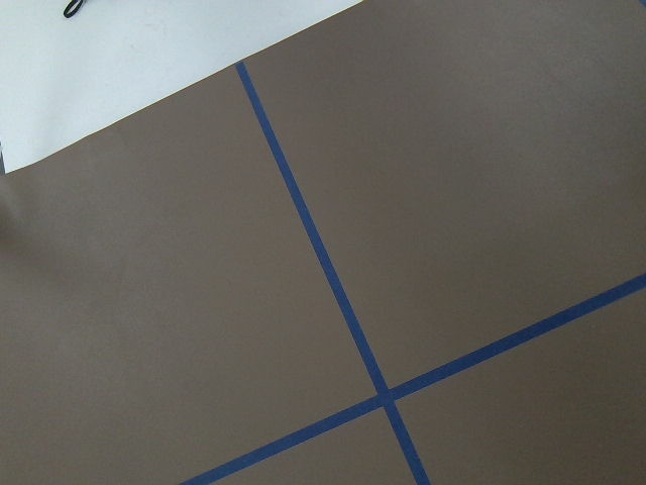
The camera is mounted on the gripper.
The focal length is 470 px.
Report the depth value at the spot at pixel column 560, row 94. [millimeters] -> roughly 452mm
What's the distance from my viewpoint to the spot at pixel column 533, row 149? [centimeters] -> roughly 44cm
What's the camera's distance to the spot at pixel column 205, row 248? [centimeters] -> roughly 47cm
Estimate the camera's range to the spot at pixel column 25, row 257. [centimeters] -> roughly 51cm
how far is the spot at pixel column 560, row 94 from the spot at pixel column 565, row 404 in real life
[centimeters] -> roughly 29cm
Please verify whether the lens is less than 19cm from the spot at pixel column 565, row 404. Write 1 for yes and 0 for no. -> 0
